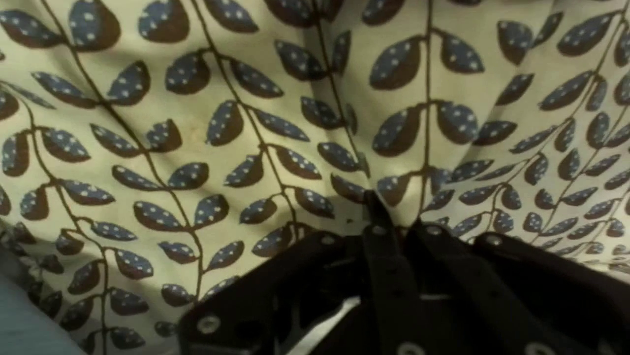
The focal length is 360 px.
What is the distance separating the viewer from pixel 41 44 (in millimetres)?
119

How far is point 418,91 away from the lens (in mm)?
110

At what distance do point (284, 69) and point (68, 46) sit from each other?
7.1 centimetres

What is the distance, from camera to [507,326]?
75mm

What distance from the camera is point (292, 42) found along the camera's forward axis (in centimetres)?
12.6

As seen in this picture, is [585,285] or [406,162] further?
[406,162]

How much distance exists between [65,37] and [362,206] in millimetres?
121

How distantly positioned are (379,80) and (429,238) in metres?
0.055

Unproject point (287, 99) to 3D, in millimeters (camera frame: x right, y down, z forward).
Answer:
(-12, -30, 137)

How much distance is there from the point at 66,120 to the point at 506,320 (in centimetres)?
15.7

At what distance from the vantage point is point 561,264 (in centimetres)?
10.7

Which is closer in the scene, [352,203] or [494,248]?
[494,248]

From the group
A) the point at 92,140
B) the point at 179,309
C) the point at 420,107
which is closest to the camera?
the point at 420,107

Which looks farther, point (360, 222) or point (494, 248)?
point (360, 222)

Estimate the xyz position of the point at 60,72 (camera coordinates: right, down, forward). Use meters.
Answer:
(-0.088, -0.037, 0.124)

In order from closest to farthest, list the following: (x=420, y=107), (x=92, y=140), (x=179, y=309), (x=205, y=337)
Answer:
(x=205, y=337), (x=420, y=107), (x=92, y=140), (x=179, y=309)

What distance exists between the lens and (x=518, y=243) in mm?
118

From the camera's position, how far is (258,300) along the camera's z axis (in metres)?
0.092

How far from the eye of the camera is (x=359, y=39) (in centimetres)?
10.7

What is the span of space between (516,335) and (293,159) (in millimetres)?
101

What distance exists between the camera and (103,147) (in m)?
0.143

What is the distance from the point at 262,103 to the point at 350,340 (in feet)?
0.289

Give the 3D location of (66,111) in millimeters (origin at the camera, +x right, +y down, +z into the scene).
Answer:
(-94, -25, 134)
